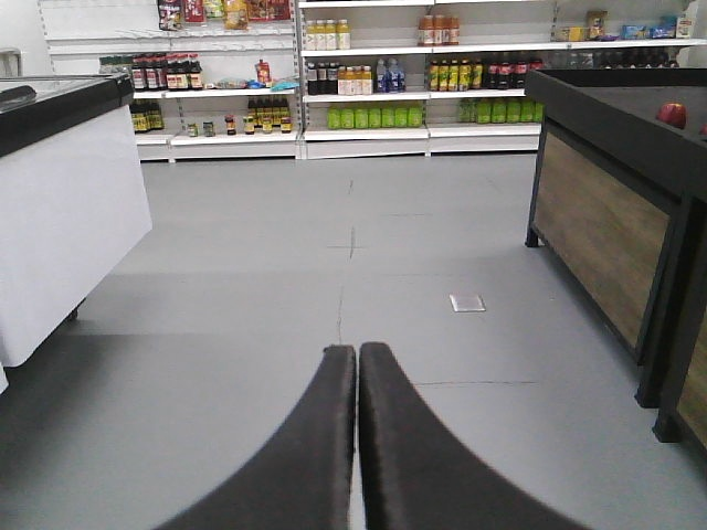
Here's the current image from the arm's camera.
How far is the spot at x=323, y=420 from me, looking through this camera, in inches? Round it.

3 in.

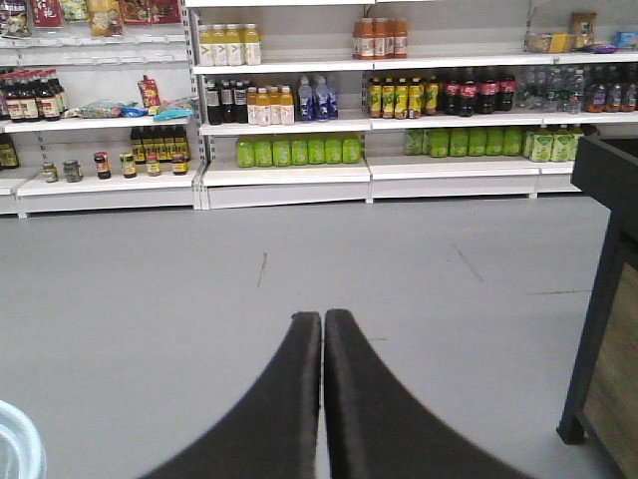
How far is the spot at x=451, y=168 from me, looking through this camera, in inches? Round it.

106 in.

